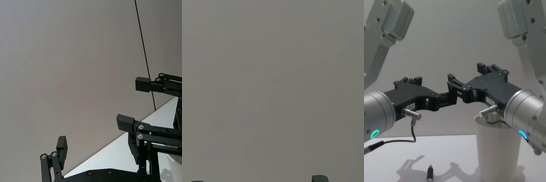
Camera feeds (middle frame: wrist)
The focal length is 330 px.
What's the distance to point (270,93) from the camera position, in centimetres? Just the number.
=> 35.6
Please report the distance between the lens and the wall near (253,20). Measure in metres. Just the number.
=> 0.355
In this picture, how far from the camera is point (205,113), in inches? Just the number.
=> 15.0
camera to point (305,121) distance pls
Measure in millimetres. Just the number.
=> 347
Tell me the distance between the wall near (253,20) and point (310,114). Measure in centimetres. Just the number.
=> 11.9
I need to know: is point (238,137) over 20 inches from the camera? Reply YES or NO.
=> NO
